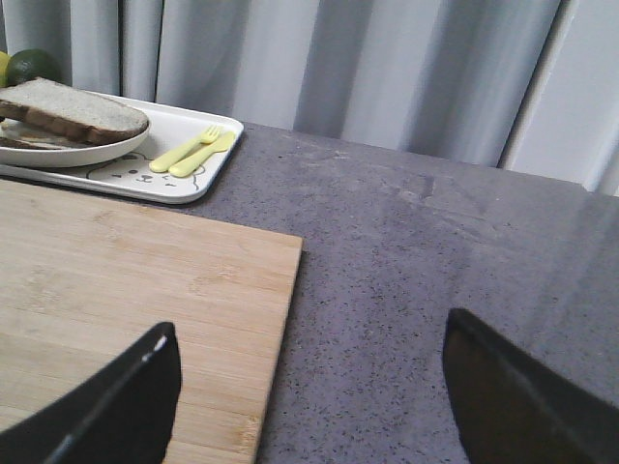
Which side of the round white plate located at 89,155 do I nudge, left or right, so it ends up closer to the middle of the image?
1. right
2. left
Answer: 2.
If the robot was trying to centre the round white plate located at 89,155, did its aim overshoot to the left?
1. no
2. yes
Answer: 1.
